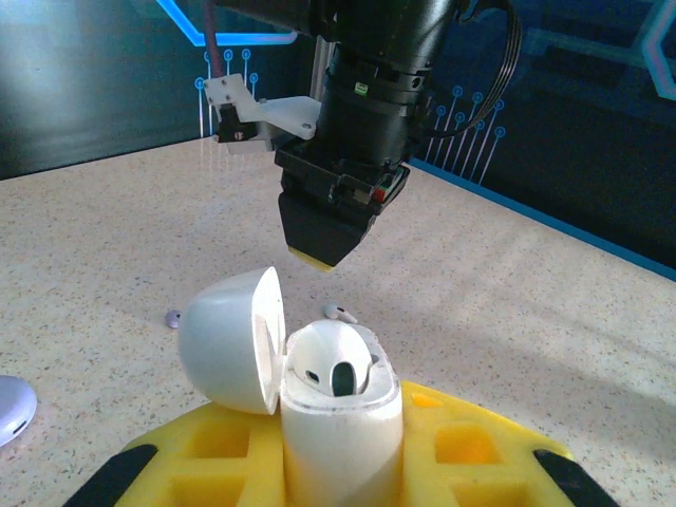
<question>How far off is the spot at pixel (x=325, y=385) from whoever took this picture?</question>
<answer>Measured from the camera, the spot at pixel (x=325, y=385) is 6.3 centimetres away.</answer>
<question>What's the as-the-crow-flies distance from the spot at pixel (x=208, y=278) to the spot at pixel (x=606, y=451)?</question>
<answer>The estimated distance from the spot at pixel (x=606, y=451) to the spot at pixel (x=208, y=278) is 36.8 centimetres.</answer>
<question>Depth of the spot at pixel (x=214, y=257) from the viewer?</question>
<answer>The depth of the spot at pixel (x=214, y=257) is 43.0 centimetres.</answer>
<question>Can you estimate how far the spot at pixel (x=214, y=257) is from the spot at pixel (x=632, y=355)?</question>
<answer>Measured in 3D, the distance from the spot at pixel (x=632, y=355) to the spot at pixel (x=214, y=257) is 43.5 centimetres.</answer>
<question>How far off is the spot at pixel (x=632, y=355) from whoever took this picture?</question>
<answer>The camera is separated from the spot at pixel (x=632, y=355) by 40.7 centimetres.</answer>
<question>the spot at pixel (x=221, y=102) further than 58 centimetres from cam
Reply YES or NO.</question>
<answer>NO</answer>
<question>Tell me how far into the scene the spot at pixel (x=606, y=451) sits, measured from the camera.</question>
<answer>The estimated depth of the spot at pixel (x=606, y=451) from the camera is 31.3 centimetres.</answer>
